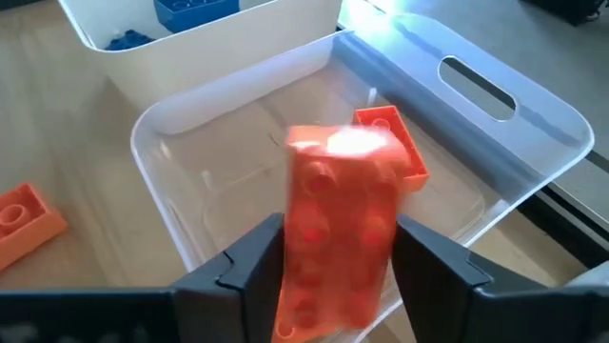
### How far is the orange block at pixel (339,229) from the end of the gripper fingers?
22 millimeters, roughly.

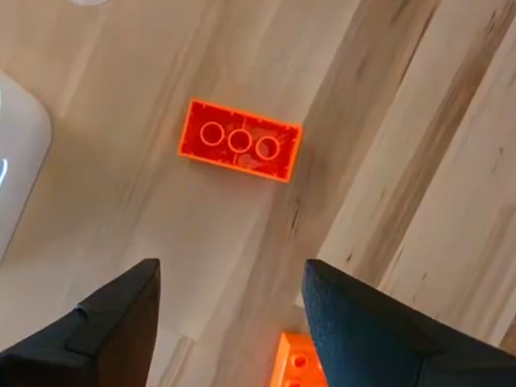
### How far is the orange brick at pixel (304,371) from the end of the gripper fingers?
150 millimeters, roughly.

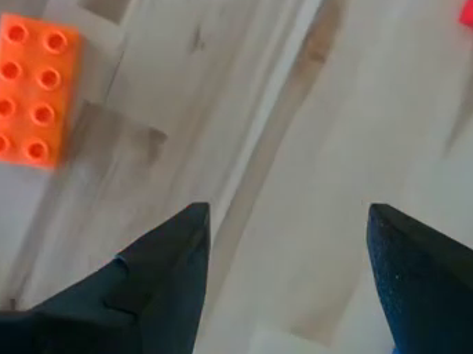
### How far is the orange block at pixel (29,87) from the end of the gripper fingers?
145 millimeters, roughly.

